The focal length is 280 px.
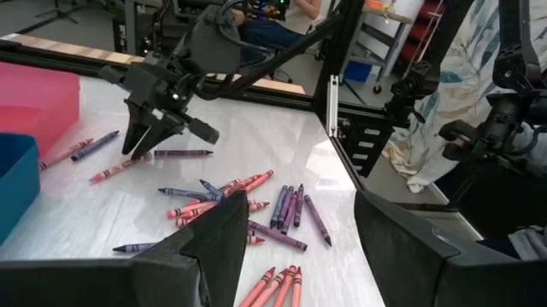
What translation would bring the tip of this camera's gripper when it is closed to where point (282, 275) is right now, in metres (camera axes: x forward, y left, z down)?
(0.212, 0.002, 0.120)

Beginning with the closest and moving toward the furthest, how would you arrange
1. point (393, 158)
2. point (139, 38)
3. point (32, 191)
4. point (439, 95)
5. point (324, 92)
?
point (32, 191)
point (324, 92)
point (139, 38)
point (439, 95)
point (393, 158)

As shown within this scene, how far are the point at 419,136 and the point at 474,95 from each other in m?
0.68

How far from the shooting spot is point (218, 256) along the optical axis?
71 millimetres

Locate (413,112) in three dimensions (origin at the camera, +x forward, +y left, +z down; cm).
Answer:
(80.9, -40.4, -13.2)

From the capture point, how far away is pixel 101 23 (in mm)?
3264

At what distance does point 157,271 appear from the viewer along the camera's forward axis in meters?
0.04

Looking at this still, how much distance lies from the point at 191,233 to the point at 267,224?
32.6 cm

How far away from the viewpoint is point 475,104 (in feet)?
7.22

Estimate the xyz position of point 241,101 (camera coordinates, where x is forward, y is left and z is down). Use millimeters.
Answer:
(701, 86, -142)

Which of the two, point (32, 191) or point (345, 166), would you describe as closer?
point (32, 191)

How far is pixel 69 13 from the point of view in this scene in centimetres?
329.1

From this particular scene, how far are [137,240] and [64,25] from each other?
369.2 centimetres

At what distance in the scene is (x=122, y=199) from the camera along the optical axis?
0.36 metres

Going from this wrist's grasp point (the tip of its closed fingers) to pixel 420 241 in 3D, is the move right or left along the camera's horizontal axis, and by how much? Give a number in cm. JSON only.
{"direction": "right", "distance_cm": 2.4}

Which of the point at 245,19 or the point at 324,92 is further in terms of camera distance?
the point at 245,19

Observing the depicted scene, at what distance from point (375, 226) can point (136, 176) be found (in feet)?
1.29

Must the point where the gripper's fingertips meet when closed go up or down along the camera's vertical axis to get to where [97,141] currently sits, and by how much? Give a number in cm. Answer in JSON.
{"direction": "up", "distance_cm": 4.2}

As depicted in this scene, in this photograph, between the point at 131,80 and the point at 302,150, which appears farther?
the point at 302,150

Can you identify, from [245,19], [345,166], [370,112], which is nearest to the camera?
[345,166]

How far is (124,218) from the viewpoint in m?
0.34

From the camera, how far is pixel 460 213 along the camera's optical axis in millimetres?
2460

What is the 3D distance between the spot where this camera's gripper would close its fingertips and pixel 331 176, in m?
0.43

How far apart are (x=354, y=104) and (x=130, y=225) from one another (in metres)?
0.69

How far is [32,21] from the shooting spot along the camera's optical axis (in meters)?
2.79

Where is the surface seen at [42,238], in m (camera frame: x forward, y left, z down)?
(0.294, 0.250, 0.088)
